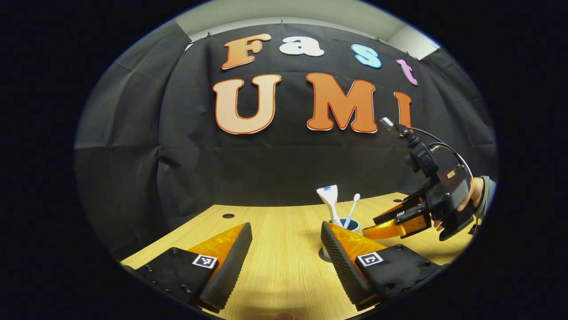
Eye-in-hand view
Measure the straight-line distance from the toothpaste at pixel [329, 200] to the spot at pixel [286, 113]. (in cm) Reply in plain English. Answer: Going straight from the toothpaste at pixel [329, 200] to the spot at pixel [286, 113] covers 48.0 cm.
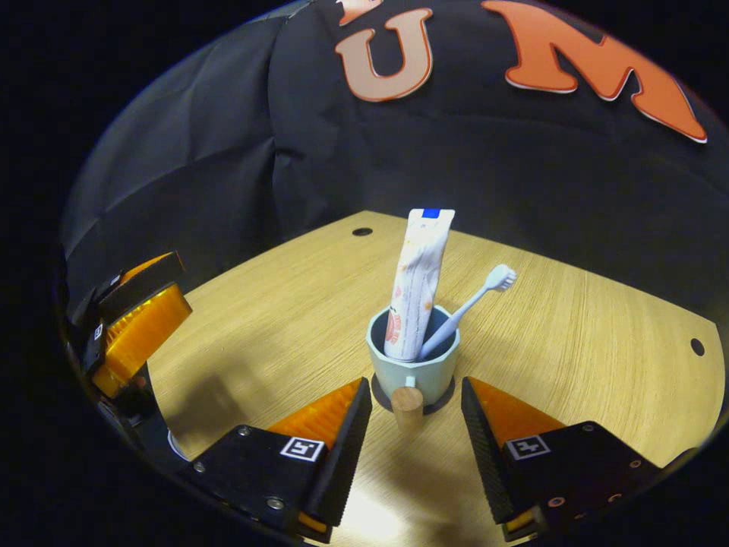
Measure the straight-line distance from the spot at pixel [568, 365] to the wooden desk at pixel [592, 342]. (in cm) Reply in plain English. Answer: Going straight from the spot at pixel [568, 365] to the wooden desk at pixel [592, 342] covers 5.8 cm.
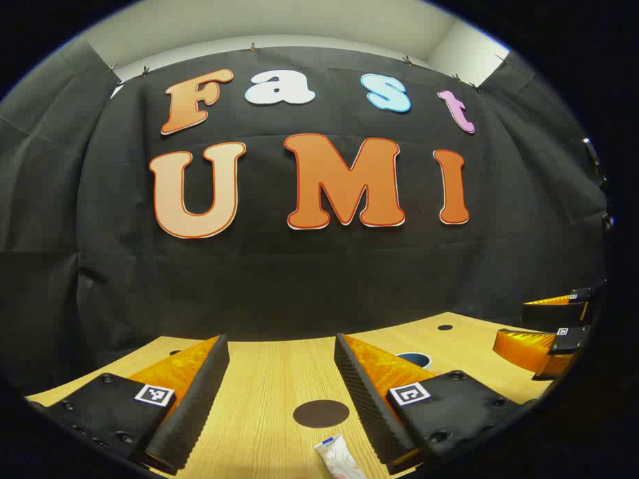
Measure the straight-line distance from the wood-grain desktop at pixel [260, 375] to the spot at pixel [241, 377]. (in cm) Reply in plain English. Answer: Going straight from the wood-grain desktop at pixel [260, 375] to the spot at pixel [241, 377] covers 4.3 cm.
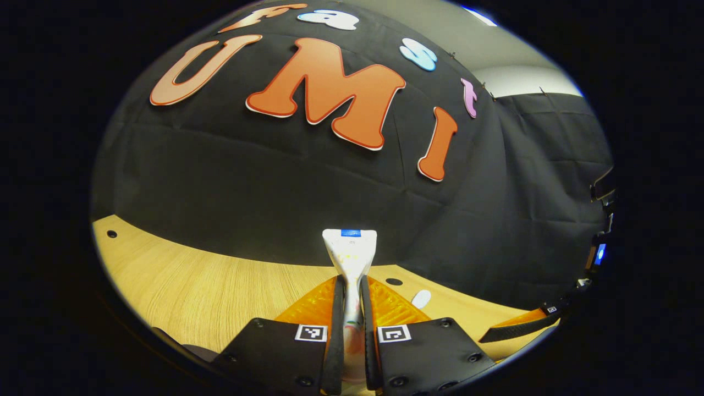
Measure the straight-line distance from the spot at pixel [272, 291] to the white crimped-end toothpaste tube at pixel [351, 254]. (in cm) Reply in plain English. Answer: Going straight from the spot at pixel [272, 291] to the white crimped-end toothpaste tube at pixel [351, 254] covers 36.8 cm.
